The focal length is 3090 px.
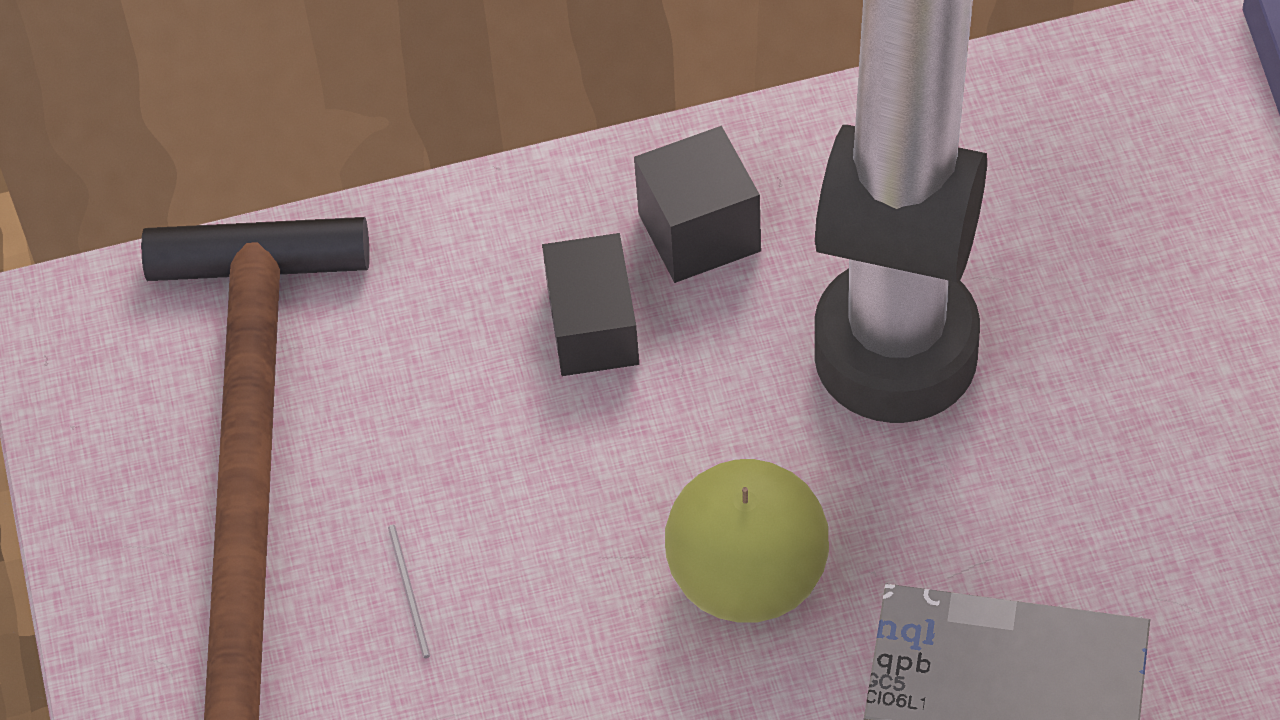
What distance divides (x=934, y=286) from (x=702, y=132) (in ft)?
0.547

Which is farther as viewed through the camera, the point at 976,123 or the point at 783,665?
the point at 976,123

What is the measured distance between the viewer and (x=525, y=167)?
5.164 feet

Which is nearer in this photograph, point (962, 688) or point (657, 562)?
point (962, 688)

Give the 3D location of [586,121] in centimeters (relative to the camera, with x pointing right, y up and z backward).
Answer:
(-3.7, 16.6, -214.8)

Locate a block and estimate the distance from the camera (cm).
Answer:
[698,204], 149.7 cm

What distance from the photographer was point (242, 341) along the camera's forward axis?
149.0cm

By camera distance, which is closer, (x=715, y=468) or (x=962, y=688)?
(x=962, y=688)

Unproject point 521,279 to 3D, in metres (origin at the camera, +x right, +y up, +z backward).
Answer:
(-0.059, 0.040, -1.535)

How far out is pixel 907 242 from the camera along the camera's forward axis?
4.489 ft

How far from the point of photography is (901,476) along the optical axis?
1.460 metres

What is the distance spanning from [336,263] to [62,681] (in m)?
0.251

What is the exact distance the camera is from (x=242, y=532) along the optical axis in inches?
56.30

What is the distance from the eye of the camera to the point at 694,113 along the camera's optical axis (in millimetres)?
1588

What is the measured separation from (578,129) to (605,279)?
0.674 metres

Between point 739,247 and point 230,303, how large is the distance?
0.826 ft

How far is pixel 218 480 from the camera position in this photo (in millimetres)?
1454

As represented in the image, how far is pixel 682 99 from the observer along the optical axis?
2156 millimetres
